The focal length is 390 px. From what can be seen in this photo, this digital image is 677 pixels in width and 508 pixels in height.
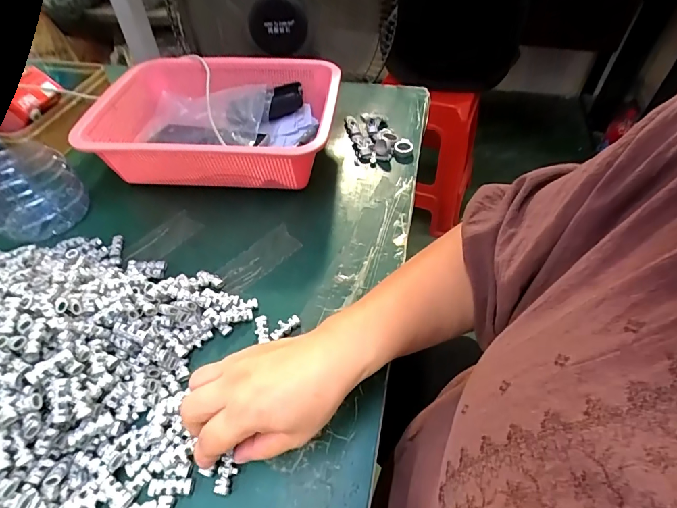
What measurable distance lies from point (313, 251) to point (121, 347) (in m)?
0.20

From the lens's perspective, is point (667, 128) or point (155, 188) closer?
point (667, 128)

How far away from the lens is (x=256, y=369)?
0.27 m

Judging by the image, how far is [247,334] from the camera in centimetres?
36.6

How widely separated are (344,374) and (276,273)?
17.1 cm

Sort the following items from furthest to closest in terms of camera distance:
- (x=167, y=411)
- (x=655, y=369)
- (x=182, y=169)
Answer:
(x=182, y=169)
(x=167, y=411)
(x=655, y=369)

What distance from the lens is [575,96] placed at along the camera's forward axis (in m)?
2.01

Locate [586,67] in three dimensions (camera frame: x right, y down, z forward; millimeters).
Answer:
(1223, -920, 1937)

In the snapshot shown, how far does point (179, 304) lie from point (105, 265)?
0.12m

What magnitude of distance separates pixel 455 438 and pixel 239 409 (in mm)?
133

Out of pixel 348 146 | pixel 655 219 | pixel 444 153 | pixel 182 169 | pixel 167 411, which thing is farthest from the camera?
pixel 444 153

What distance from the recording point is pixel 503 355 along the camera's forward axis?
22.9cm

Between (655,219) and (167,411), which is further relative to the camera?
(167,411)

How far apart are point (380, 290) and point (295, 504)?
0.551 feet

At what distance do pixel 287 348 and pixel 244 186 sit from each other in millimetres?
269

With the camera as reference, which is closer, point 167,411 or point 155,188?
point 167,411

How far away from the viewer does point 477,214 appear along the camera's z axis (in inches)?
13.27

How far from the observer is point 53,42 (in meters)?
1.52

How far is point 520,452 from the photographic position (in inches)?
7.22

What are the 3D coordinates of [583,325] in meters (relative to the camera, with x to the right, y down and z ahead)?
(0.118, 0.035, 0.190)

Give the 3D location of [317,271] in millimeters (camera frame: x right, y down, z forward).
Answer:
(-22, 19, 412)

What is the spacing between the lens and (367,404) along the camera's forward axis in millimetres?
323

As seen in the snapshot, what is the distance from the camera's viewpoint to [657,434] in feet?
0.49
